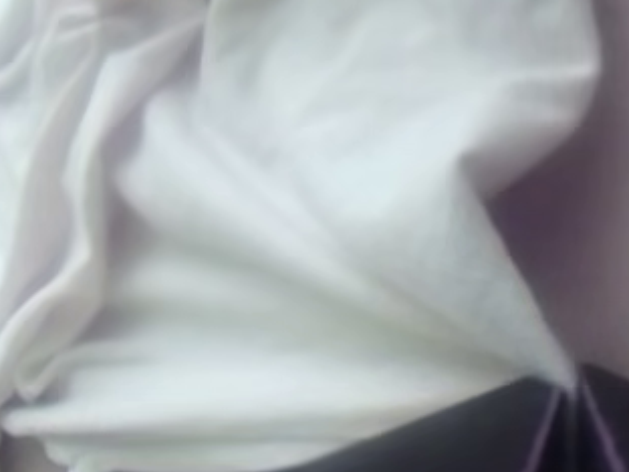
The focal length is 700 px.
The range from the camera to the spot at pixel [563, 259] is 11 cm.
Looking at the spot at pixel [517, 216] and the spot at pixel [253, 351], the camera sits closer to the spot at pixel [517, 216].
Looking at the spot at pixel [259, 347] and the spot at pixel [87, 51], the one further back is the spot at pixel [87, 51].
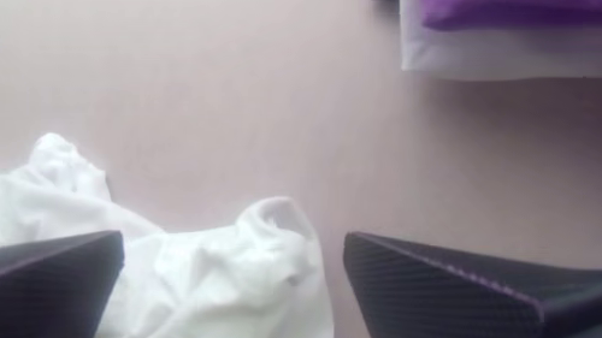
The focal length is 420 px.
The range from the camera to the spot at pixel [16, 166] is 32 cm.
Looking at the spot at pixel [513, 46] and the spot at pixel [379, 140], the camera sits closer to the spot at pixel [513, 46].
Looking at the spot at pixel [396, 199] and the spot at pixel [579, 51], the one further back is the spot at pixel [396, 199].
